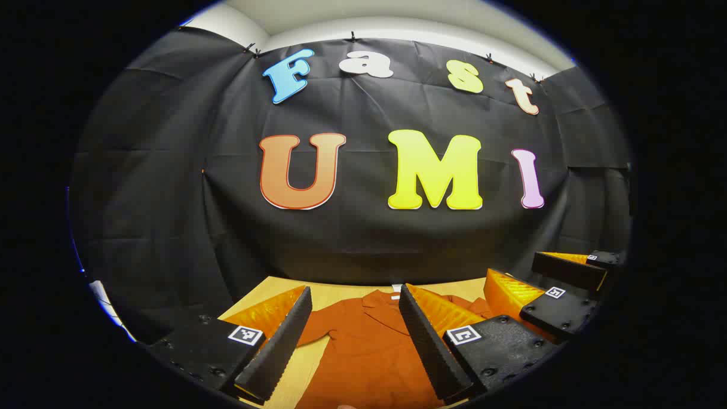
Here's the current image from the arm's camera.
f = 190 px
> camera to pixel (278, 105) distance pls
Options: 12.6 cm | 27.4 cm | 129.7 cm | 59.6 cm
59.6 cm
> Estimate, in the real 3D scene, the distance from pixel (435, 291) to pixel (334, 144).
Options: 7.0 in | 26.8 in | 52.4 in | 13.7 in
26.8 in
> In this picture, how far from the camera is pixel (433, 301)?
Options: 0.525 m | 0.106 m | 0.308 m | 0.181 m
0.106 m
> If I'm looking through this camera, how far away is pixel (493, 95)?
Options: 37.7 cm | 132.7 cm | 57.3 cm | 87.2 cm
57.3 cm
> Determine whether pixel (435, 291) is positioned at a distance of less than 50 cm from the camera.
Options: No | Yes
No
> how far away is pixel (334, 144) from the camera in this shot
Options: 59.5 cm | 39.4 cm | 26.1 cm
59.5 cm
